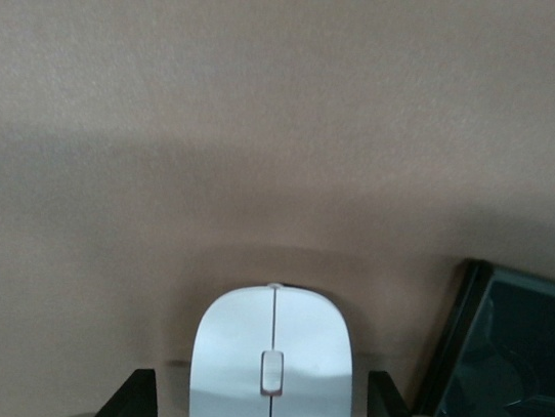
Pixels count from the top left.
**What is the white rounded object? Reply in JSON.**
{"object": "computer mouse"}

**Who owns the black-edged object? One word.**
Unknown

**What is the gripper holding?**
The gripper isn't holding anything.

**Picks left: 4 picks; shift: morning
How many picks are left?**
4 picks

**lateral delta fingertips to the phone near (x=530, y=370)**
I'd say 9.8 cm to the right.

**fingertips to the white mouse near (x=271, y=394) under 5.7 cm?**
yes

